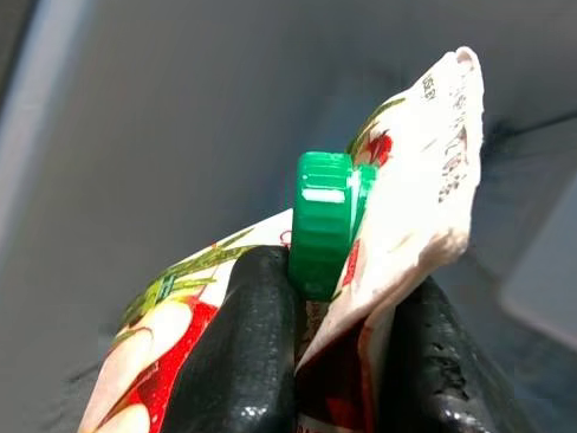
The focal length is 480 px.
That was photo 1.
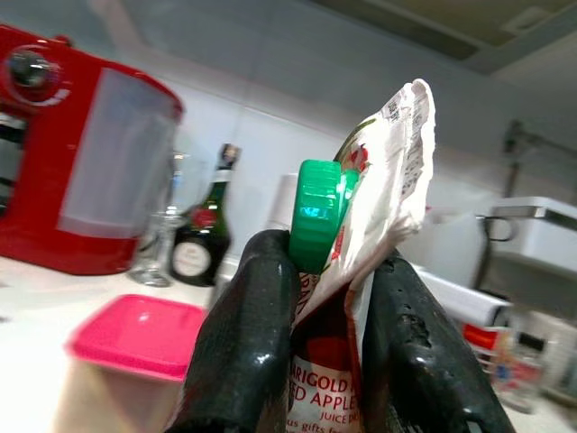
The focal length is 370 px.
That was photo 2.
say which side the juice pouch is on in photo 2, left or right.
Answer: Right
